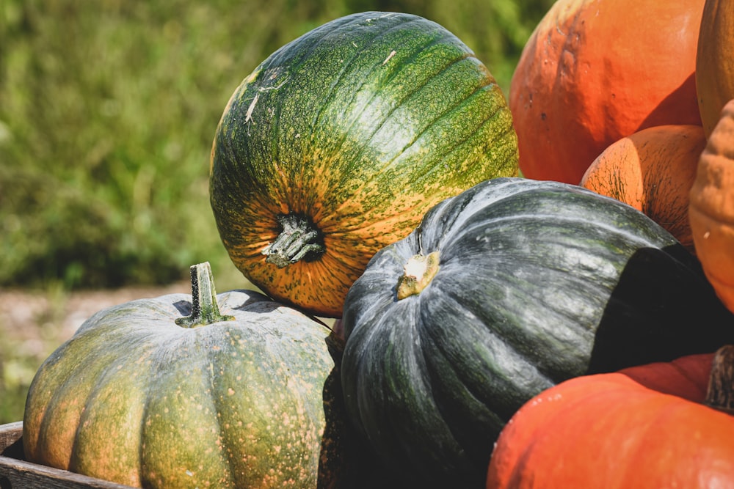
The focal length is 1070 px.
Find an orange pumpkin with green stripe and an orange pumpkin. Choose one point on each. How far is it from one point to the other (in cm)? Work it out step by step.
Orange pumpkin with green stripe: at (351, 150), depth ≈ 98.9 cm
Orange pumpkin: at (652, 174), depth ≈ 91.8 cm
Offset in the image plane ≈ 26.1 cm
Depth offset = 98.9 - 91.8 = 7.1 cm
Total distance = √(offset in the image plane² + depth offset²) = √(26.1² + 7.1²) = 27.0 cm
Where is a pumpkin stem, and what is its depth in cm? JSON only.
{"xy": [202, 299], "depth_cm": 98.0}
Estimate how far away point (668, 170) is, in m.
0.911
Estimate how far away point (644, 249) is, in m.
0.818
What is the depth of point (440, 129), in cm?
101.1
